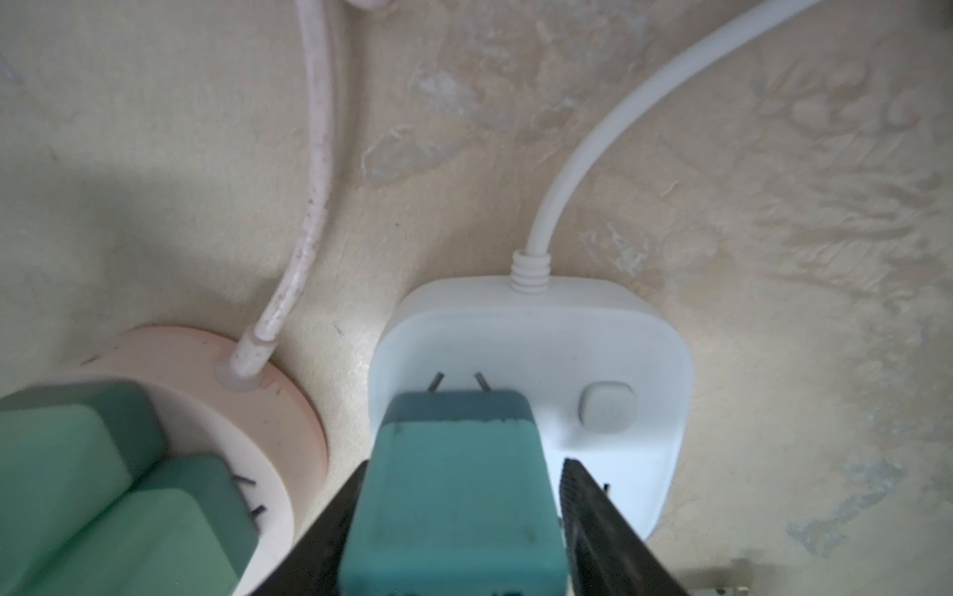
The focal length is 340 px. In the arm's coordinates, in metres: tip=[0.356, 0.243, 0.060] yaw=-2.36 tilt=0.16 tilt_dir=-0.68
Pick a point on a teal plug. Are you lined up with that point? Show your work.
Teal plug: pixel (453, 516)
Going straight down, the gripper lands at: (469, 394)
Gap right in the image: about -0.002 m
Gap up in the image: about 0.020 m, after correcting for the viewing angle (in raw pixels, the point is below the landing spot)
Image right, in the arm's axes = (cos(yaw), sin(yaw)) = (cos(-2.36), sin(-2.36)) = (-0.710, -0.704)
Image up, in the arm's axes = (-sin(yaw), cos(yaw)) = (0.704, -0.710)
Move = gap right * image right + gap up * image up = -0.002 * (-0.710, -0.704) + 0.020 * (0.704, -0.710) = (0.015, -0.013) m
New position = tip + move = (0.356, 0.243) + (0.015, -0.013) = (0.371, 0.230) m
Distance to move = sqrt(0.015^2 + (-0.013)^2) = 0.01985 m
Lined up (within 0.02 m)? 0.01985 < 0.02, so yes
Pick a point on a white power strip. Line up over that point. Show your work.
White power strip: pixel (618, 330)
Going straight down, the gripper lands at: (469, 394)
Gap right in the image: about 0.042 m
Gap up in the image: about 0.039 m
Image right, in the arm's axes = (cos(yaw), sin(yaw)) = (cos(-2.36), sin(-2.36)) = (-0.710, -0.704)
Image up, in the arm's axes = (-sin(yaw), cos(yaw)) = (0.704, -0.710)
Move = gap right * image right + gap up * image up = 0.042 * (-0.710, -0.704) + 0.039 * (0.704, -0.710) = (-0.002, -0.057) m
New position = tip + move = (0.356, 0.243) + (-0.002, -0.057) = (0.354, 0.186) m
Distance to move = sqrt((-0.002)^2 + (-0.057)^2) = 0.057 m
Already lined up (within 0.02 m)? 0.057 >= 0.02, so no
